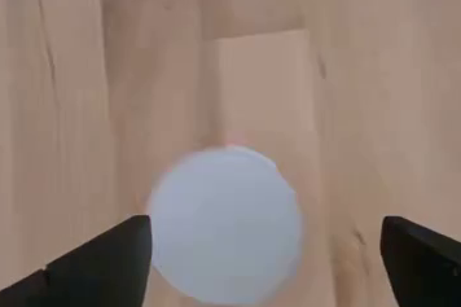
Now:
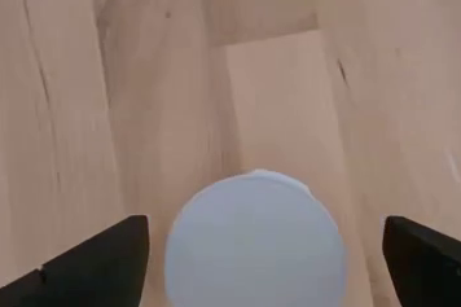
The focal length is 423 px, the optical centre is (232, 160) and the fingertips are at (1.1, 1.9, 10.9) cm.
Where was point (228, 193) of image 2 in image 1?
[205, 168]
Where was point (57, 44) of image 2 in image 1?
[65, 28]
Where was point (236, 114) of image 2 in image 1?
[223, 102]
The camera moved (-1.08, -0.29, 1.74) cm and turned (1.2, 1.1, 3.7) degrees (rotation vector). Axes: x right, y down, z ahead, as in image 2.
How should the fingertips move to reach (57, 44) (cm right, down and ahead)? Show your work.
Same point in image 1: (65, 28)
Lens distortion: small
With the camera's turn undone = (65, 28) rotated by (-1.2, -1.1, -3.7) degrees = (49, 48)
Disparity in x = 49 − 57 = -8 px, too small to triangulate
Depth by eye ≈ 17.6 cm
Right of the camera = (x − centre x) × depth / focal length = (57 − 232) × 17.6 / 423 = -7.3 cm
Down from the camera = (y − centre y) × depth / focal length = (44 − 160) × 17.6 / 423 = -4.8 cm
Offset = (right, down, depth) − fingertips = (-7.3, -4.8, 17.6) − (1.1, 1.9, 10.9) = (-8.4, -6.7, 6.7) cm
Is that point where the fingertips would close? no
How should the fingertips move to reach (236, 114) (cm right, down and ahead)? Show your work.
Same point in image 1: (223, 102)
Lens distortion: small
With the camera's turn undone = (223, 102) rotated by (-1.2, -1.1, -3.7) degrees = (211, 112)
Disparity in x = 211 − 236 = -25 px
Pixels from centre = 211 − 232 = -21 px
Depth = (focal length × move right − pixels from centre × move ahead) / disparity = (423 × (-1.08) − (-21) × 1.74) / (-25) = (-456.84 − (-36.54)) / (-25) = -420.3 / (-25) = 16.8 cm
Right of the camera = (x − centre x) × depth / focal length = (236 − 232) × 16.8 / 423 = 0.2 cm
Down from the camera = (y − centre y) × depth / focal length = (114 − 160) × 16.8 / 423 = -1.8 cm
Offset = (right, down, depth) − fingertips = (0.2, -1.8, 16.8) − (1.1, 1.9, 10.9) = (-0.9, -3.7, 5.9) cm
Is that point where the fingertips would close? no
